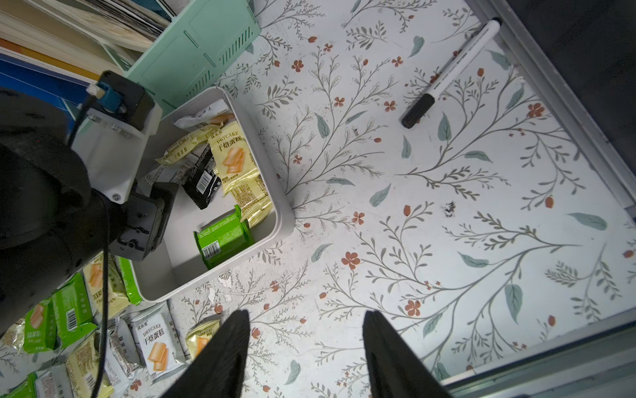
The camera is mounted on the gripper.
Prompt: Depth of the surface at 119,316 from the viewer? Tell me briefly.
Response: It's roughly 307 millimetres from the lens.

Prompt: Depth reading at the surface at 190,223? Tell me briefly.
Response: Somewhere near 312 millimetres.

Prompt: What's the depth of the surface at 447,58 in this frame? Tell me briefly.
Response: I'd estimate 267 millimetres.

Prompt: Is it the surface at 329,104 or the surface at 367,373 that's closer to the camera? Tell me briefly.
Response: Should be the surface at 367,373.

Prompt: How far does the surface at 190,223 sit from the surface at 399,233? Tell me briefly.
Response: That's roughly 274 millimetres.

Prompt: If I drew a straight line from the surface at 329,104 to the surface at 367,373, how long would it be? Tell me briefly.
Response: Looks like 298 millimetres.

